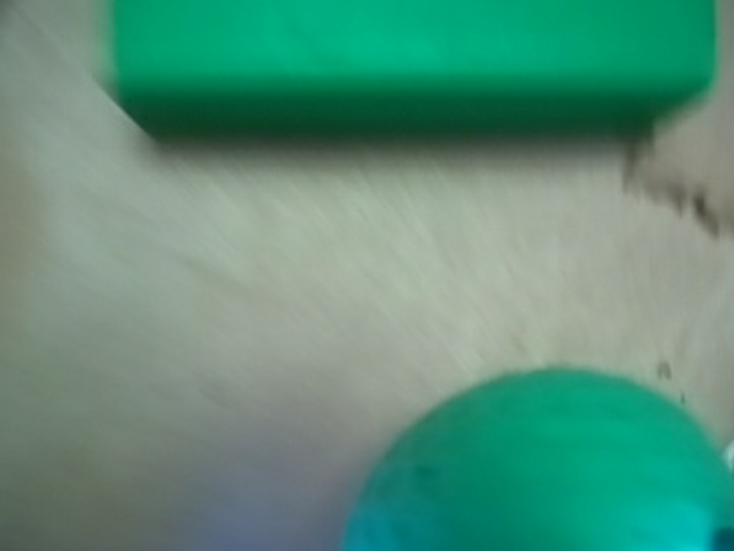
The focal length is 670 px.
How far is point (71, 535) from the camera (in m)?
0.074
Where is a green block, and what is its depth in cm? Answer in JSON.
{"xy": [291, 3], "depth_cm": 6.3}
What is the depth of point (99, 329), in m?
0.075
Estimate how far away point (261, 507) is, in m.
0.075
